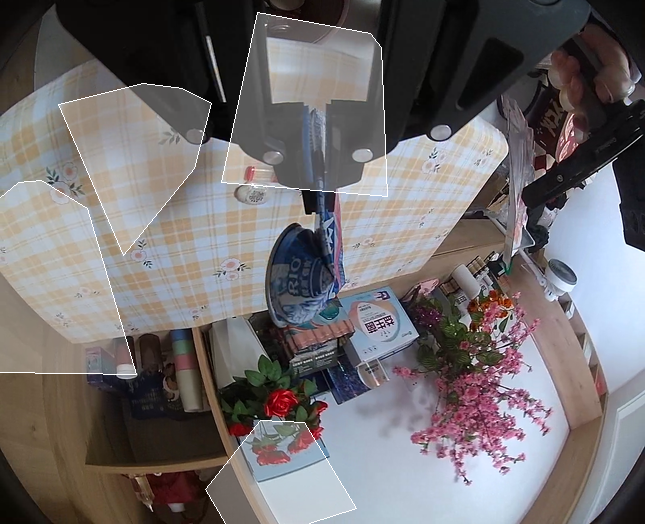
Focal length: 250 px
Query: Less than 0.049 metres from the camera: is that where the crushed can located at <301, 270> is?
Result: no
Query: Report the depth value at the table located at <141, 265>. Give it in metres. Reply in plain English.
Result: The table located at <141, 265> sits 0.348 metres from the camera.
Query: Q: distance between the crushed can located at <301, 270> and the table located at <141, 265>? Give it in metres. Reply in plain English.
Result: The 3D distance between the crushed can located at <301, 270> and the table located at <141, 265> comes to 0.379 metres.
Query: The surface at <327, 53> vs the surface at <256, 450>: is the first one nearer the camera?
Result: yes
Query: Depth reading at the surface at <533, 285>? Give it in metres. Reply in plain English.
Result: The surface at <533, 285> has a depth from the camera of 1.445 metres.
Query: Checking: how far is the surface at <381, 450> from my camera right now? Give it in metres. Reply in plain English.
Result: The surface at <381, 450> has a depth from the camera of 0.792 metres.
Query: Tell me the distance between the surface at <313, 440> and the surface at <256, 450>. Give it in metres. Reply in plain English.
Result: The surface at <313, 440> and the surface at <256, 450> sit about 0.171 metres from each other.
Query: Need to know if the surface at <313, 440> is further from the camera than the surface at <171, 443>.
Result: no
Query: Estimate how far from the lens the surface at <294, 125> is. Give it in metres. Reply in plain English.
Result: The estimated depth of the surface at <294, 125> from the camera is 0.067 metres.
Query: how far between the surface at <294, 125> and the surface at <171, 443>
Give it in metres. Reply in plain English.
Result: The distance separating the surface at <294, 125> and the surface at <171, 443> is roughly 0.976 metres.
